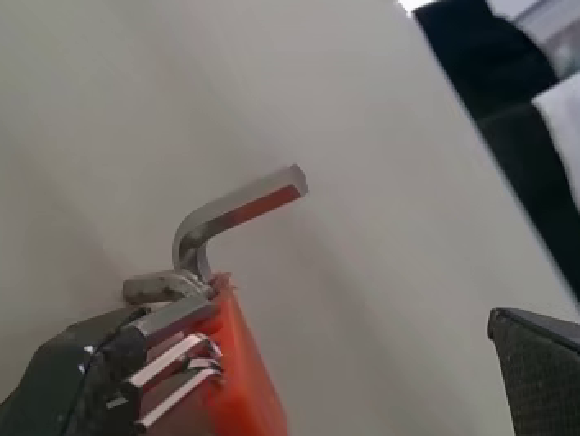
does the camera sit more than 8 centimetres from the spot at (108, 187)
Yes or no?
yes
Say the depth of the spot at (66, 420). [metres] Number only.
0.064
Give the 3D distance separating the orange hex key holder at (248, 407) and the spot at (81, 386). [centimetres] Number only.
3.1
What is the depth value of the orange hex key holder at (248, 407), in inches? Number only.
3.7
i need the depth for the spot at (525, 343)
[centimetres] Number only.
9.2
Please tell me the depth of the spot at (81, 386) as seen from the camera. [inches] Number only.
2.7
